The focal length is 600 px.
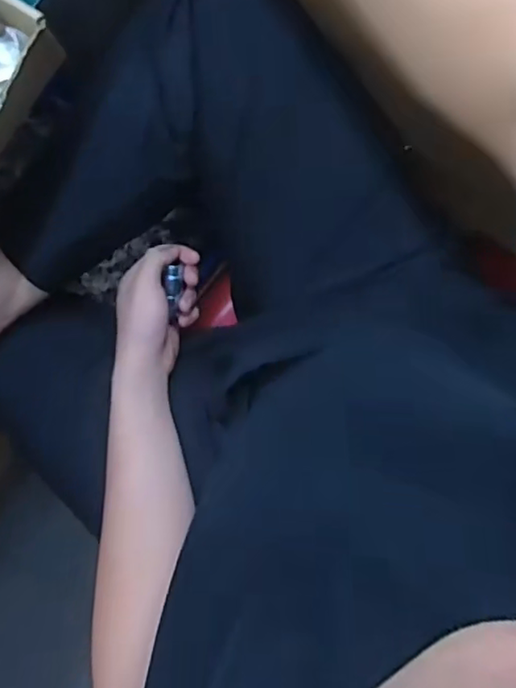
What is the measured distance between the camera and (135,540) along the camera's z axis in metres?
0.53

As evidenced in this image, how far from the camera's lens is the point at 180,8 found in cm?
45.0

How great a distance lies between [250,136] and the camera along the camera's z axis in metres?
0.50

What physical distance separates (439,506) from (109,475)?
318 millimetres

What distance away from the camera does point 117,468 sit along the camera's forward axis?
539 millimetres

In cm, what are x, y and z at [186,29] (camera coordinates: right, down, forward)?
(-5.9, -26.2, 45.3)

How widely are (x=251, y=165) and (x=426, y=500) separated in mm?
315

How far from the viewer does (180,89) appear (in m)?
0.47

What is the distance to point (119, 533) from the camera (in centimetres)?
52.8

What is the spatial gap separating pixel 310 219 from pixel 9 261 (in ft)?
0.94

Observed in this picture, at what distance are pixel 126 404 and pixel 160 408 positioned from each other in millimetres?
31

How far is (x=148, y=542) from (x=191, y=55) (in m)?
0.40

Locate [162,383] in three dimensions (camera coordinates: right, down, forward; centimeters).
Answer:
(-8.9, 3.1, 55.8)

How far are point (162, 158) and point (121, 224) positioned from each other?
0.10 metres

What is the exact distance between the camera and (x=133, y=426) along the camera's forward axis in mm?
540

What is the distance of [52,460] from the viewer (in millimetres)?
657

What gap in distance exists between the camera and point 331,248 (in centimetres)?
52.0

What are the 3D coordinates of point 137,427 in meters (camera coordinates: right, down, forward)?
(-0.106, 0.066, 0.539)
